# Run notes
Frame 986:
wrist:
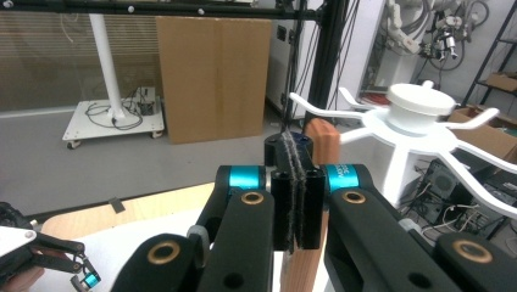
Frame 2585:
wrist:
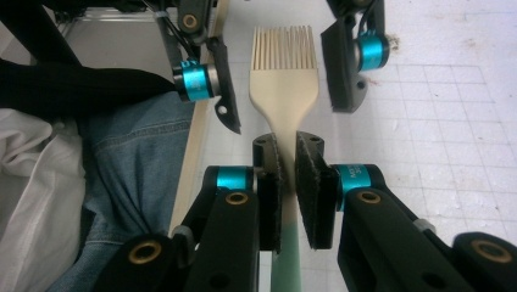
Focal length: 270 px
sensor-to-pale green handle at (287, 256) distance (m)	0.08
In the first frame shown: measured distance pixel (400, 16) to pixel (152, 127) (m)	2.30
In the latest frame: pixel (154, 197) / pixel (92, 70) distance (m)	0.15
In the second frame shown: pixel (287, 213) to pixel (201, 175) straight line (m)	0.13
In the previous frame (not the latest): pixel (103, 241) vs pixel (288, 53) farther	pixel (288, 53)
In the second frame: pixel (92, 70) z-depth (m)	0.29
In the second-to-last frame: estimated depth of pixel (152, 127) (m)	2.01
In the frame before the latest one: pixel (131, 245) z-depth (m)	0.53
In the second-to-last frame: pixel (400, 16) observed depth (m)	2.31
